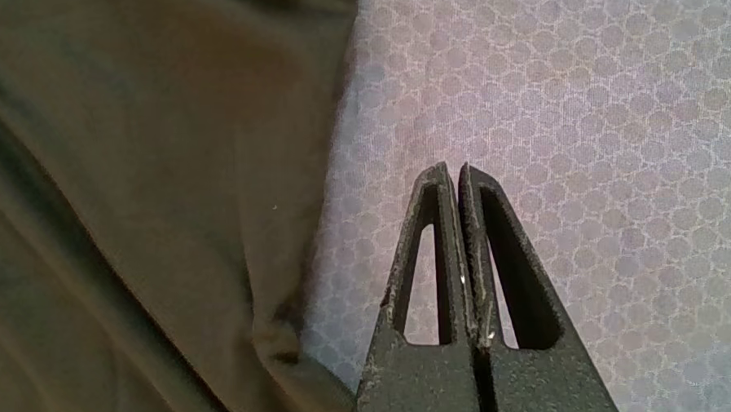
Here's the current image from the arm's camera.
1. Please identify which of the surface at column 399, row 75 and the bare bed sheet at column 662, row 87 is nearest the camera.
The bare bed sheet at column 662, row 87
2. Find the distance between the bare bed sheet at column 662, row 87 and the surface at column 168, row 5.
Approximately 16.9 centimetres
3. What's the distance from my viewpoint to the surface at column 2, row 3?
Approximately 21.6 centimetres
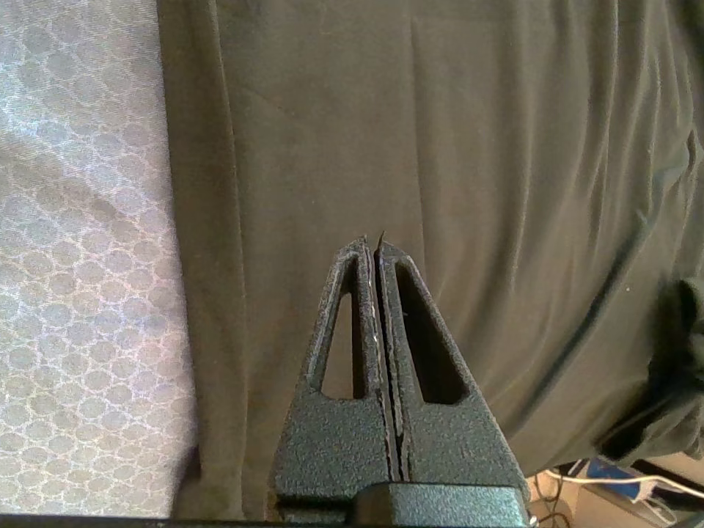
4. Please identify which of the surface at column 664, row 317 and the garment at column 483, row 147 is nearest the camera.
The garment at column 483, row 147
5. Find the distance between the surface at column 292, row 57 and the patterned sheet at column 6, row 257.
Approximately 10.2 centimetres
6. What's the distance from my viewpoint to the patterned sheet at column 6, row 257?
Approximately 12.3 centimetres
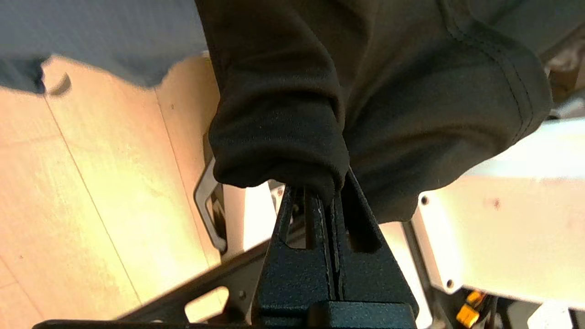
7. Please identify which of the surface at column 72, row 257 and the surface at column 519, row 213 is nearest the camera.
The surface at column 519, row 213
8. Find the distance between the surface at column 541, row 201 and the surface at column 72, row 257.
Approximately 89.3 centimetres
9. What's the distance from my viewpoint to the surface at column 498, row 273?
Approximately 26.7 centimetres
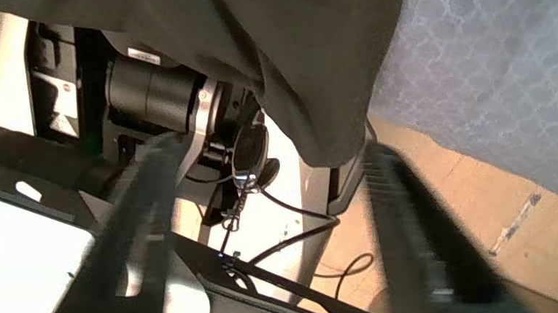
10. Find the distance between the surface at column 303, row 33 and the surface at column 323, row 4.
Approximately 1.2 centimetres
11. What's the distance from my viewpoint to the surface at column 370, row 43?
Approximately 14.0 centimetres
